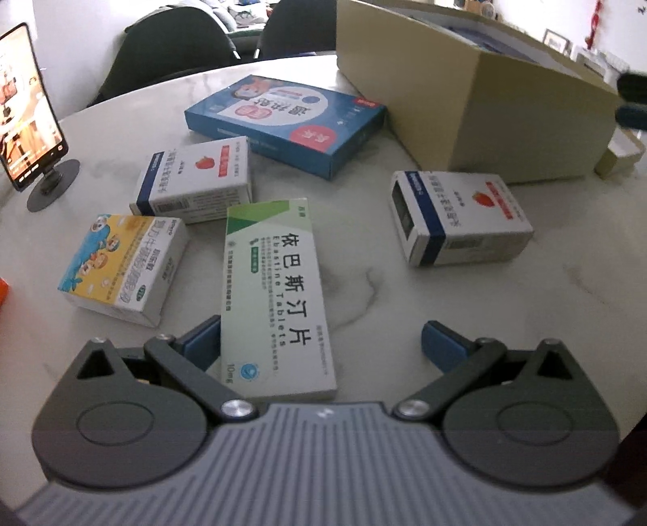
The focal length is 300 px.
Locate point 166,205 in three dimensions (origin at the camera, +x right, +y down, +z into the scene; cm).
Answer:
(-10.7, -3.1, 18.1)

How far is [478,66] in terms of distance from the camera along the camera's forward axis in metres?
0.133

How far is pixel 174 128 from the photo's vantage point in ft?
0.945

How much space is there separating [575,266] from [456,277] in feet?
0.394

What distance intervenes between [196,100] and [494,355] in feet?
1.324

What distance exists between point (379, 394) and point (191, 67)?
1.149 meters

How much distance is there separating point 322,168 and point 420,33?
0.430ft

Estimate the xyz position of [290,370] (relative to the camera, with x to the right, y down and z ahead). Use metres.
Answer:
(-0.015, 0.050, 0.121)

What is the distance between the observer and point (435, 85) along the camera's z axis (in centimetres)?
17.9

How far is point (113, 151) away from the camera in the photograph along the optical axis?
0.268m

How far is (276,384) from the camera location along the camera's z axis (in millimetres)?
116

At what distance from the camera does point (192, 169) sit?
19.3cm

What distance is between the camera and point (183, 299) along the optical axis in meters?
0.166

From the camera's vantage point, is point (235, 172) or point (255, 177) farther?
point (255, 177)

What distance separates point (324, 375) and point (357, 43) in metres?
0.337

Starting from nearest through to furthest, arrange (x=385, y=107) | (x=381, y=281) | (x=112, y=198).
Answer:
(x=381, y=281) < (x=112, y=198) < (x=385, y=107)

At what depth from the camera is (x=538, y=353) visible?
2.85 inches

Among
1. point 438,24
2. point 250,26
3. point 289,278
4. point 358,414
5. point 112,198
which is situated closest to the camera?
point 358,414

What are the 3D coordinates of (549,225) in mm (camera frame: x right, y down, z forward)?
(194, -23, 208)

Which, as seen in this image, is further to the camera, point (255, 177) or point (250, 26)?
point (250, 26)

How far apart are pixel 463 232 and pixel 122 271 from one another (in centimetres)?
20.1

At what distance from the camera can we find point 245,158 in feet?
0.654

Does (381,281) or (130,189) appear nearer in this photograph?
(381,281)
